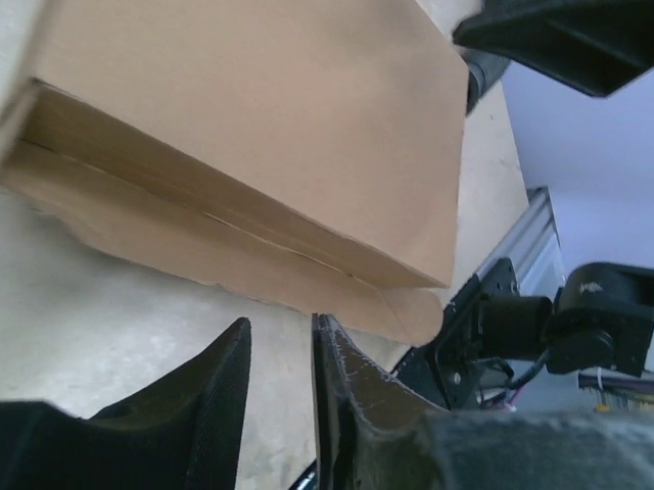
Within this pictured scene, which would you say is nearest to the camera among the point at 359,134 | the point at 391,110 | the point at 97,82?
the point at 97,82

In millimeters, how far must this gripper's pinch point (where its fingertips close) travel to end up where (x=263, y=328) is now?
120

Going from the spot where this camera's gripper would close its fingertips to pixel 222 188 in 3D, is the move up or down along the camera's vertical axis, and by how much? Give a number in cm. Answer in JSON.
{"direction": "up", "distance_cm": 4.9}

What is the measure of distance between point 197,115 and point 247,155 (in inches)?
1.04

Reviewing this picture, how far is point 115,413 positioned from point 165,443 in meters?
0.022

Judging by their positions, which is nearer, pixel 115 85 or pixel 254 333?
pixel 115 85

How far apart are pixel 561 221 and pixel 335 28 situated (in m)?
0.555

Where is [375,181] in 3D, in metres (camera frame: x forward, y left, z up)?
(0.247, -0.027, 0.036)

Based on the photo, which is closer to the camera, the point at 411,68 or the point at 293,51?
the point at 293,51

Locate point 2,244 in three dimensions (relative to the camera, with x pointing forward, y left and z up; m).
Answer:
(0.169, 0.129, 0.000)

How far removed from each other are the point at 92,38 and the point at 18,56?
0.061 m

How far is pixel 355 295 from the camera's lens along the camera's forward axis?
0.930 ft

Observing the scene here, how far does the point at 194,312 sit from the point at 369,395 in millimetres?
165

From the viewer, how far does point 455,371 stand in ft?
1.314

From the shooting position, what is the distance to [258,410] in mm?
255

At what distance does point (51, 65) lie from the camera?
13.4 cm

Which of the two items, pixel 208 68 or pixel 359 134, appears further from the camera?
pixel 359 134

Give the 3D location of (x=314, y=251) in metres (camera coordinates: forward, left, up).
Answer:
(0.247, 0.007, -0.004)

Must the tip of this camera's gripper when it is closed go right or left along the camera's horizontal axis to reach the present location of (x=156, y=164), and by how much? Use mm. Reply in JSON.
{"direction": "left", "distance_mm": 54}

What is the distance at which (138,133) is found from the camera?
0.505 ft

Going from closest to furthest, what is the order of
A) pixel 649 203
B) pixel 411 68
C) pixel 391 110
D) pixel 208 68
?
1. pixel 208 68
2. pixel 391 110
3. pixel 411 68
4. pixel 649 203

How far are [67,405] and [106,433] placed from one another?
17.3 centimetres

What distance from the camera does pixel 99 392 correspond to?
191 millimetres

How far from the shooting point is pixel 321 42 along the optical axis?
0.738 feet

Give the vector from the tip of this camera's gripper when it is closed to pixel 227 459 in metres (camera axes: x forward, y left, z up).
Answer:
(-0.053, 0.008, -0.022)

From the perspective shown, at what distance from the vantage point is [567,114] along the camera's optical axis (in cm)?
59.9

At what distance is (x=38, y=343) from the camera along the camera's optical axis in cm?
17.5
